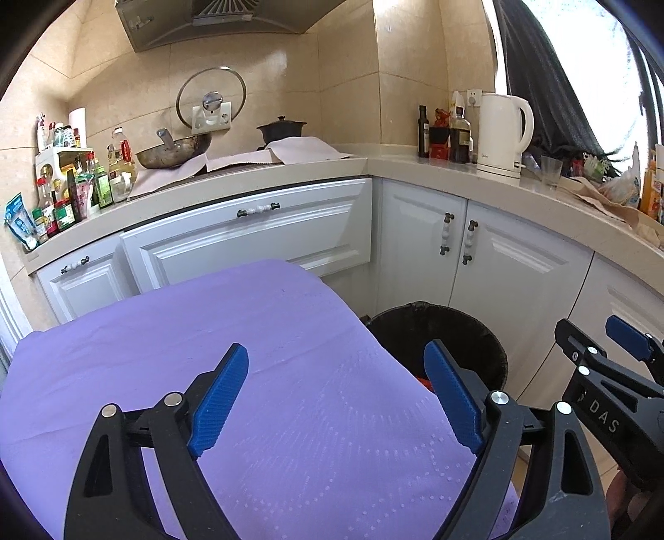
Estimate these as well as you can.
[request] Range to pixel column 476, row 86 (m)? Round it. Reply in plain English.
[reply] Roughly 0.76m from the viewpoint.
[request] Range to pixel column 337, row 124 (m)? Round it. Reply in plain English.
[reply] Roughly 1.07m from the viewpoint.
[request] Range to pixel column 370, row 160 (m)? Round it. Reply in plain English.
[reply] Roughly 0.78m from the viewpoint.
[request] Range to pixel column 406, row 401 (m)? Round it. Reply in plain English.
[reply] Roughly 0.23m from the viewpoint.
